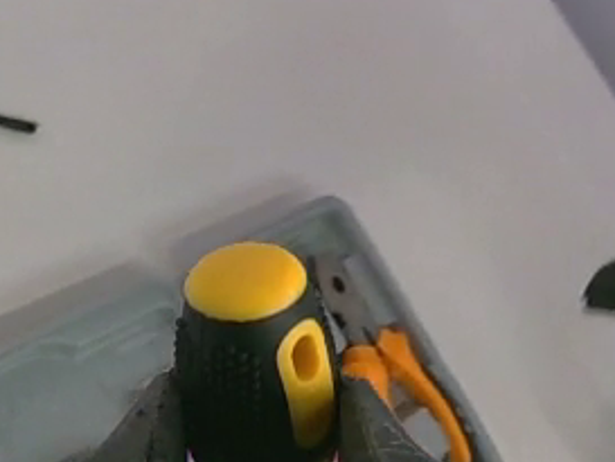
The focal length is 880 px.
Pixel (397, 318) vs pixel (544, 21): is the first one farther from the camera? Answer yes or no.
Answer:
No
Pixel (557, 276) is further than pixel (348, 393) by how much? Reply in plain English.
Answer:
Pixel (557, 276) is farther from the camera than pixel (348, 393) by 489 mm.
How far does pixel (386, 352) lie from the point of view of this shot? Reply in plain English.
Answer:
Seen from the camera, pixel (386, 352) lies at a depth of 483 mm.
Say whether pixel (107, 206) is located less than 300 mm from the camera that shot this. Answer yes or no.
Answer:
No
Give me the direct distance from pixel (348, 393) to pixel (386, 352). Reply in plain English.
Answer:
Between pixel (348, 393) and pixel (386, 352), the distance is 354 mm.
